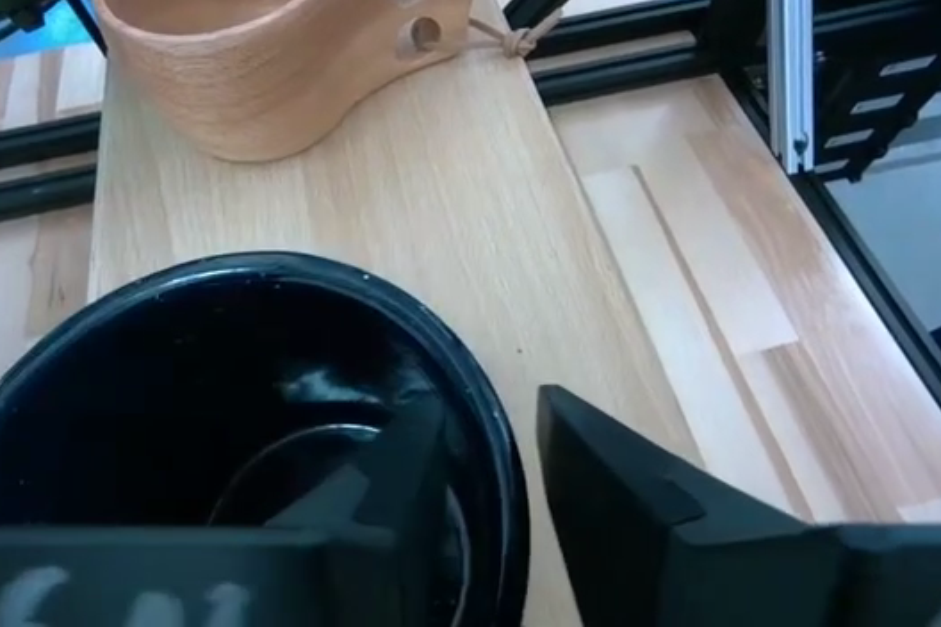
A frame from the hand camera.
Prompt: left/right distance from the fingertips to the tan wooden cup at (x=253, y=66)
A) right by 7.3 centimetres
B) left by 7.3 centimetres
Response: B

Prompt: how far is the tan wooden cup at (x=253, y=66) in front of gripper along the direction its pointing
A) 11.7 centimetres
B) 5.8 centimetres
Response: A

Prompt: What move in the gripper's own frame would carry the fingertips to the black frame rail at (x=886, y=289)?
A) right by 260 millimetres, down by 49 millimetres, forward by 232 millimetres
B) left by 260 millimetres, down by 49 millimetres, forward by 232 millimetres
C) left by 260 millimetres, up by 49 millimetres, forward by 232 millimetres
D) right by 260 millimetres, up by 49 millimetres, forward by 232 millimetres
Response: A

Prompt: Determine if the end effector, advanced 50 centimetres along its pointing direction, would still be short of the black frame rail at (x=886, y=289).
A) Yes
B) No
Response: B

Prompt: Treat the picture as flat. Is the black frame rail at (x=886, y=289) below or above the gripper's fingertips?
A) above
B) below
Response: A

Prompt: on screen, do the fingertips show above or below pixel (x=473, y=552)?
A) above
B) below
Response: A

